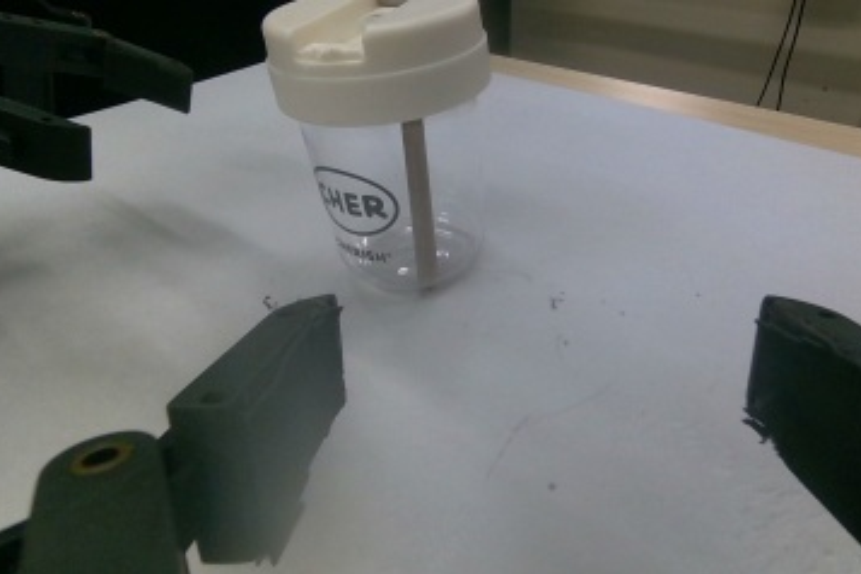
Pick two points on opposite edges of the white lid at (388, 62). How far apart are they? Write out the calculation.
True span ≈ 7.6 cm
Endpoints: (268, 62), (488, 62)
Span in the image = 488 − 268 = 220 px
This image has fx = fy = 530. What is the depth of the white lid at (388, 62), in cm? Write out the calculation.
Distance = focal length × true span / span in the image = 530 × 7.6 / 220 = 18.3 cm
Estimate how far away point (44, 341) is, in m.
0.23
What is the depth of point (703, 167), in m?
0.32
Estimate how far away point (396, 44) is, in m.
0.17
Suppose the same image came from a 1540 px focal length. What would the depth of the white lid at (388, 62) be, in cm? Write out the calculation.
Distance = focal length × true span / span in the image = 1540 × 7.6 / 220 = 53.2 cm
